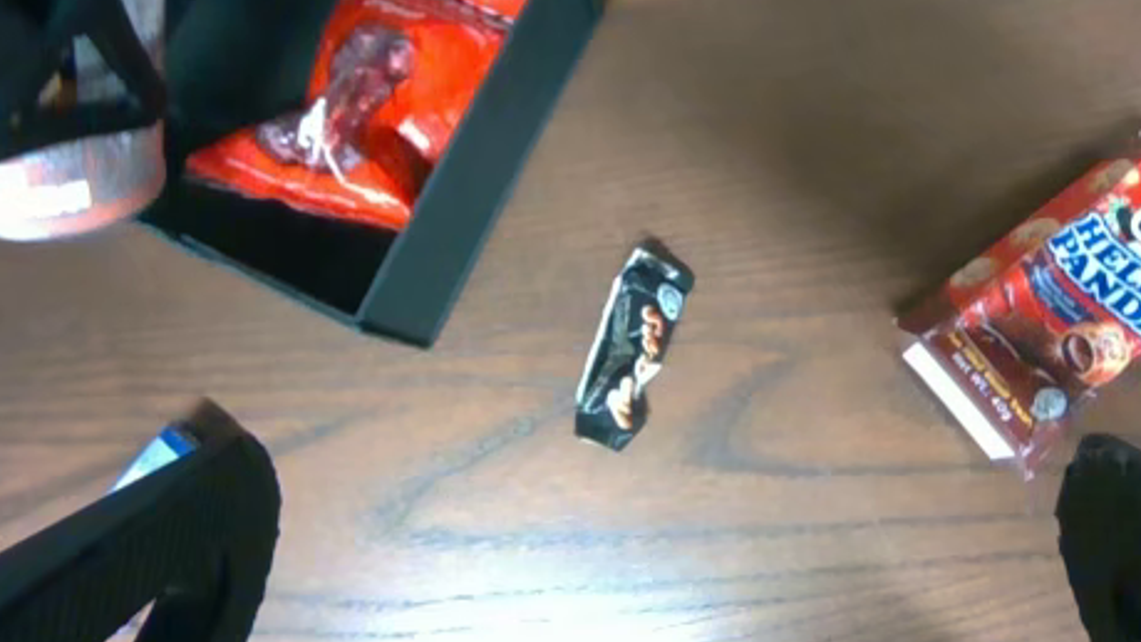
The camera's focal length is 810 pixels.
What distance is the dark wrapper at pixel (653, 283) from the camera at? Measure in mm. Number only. 346
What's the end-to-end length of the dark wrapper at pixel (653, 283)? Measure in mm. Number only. 85
